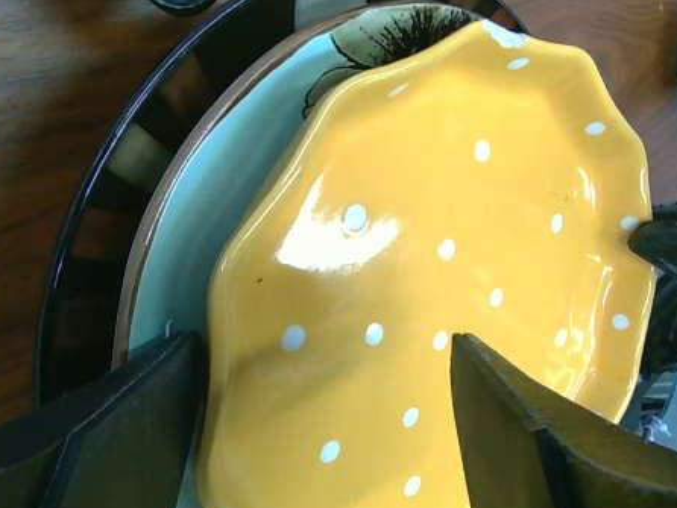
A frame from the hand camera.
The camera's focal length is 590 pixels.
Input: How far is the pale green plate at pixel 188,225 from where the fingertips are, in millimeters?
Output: 44
